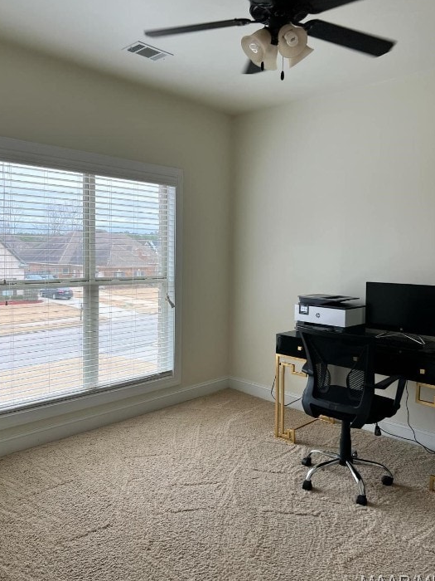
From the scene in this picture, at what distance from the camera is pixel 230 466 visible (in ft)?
9.98

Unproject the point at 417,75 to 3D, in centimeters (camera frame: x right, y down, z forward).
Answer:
(146, -158, 333)

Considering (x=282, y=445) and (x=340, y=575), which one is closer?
(x=340, y=575)

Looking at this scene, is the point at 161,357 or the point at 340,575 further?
the point at 161,357

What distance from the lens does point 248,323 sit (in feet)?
15.0

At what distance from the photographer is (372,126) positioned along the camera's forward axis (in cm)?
360

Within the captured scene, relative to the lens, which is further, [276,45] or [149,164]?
[149,164]

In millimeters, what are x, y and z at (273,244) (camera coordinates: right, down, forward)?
(533, -436, 4328)

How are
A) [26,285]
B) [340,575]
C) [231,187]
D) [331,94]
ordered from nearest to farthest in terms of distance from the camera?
[340,575] < [26,285] < [331,94] < [231,187]

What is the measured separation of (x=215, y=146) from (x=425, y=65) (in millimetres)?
1942

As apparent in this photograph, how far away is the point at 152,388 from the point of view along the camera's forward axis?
402 centimetres

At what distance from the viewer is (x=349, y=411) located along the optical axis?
2.68 m

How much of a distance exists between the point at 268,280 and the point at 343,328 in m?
1.21

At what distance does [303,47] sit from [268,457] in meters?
2.52

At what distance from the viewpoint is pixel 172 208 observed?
4.08 metres

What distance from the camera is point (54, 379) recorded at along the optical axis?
3.38 m

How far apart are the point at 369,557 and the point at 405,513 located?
48cm

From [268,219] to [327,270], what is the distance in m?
0.80

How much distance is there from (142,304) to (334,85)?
238 cm

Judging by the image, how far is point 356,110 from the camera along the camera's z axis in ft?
12.1

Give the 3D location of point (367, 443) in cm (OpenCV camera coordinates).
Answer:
(113, 115, 347)

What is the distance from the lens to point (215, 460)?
3.13 meters

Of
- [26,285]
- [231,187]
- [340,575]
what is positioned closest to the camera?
[340,575]
